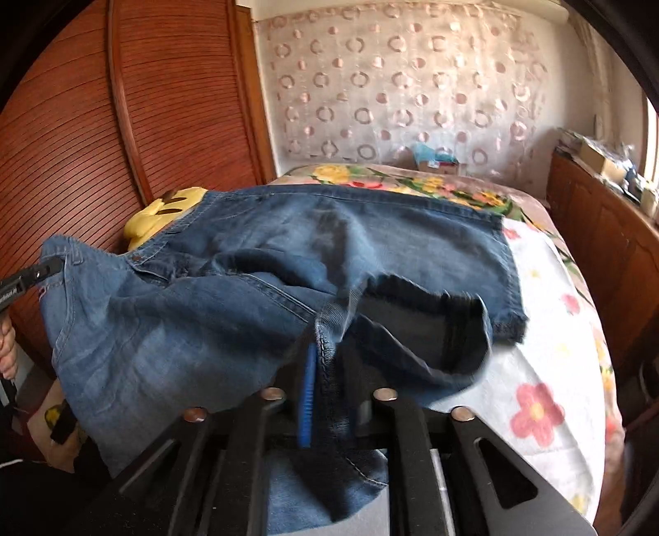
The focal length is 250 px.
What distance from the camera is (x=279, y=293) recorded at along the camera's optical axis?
0.184m

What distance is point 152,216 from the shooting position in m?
0.589

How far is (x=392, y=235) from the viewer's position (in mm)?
275

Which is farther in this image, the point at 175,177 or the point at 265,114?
the point at 265,114

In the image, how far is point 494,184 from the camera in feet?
3.651

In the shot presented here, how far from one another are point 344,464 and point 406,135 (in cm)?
204.1

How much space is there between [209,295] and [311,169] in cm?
129.8

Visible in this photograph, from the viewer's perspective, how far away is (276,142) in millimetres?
2079

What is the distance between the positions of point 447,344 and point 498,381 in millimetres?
49

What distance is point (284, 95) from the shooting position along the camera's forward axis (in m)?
1.731

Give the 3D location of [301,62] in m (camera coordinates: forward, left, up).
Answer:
(1.486, 0.194, 1.732)

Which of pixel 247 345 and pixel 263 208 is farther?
pixel 263 208

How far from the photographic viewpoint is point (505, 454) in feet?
0.143

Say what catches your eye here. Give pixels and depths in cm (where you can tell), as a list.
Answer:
- pale blanket (547, 371)
- frayed leg cuff (511, 325): 16.0 cm

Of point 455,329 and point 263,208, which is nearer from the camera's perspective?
point 455,329

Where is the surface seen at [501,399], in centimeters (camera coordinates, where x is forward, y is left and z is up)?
(12.7, -11.4, -7.7)

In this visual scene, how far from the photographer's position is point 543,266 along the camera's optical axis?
21.1cm
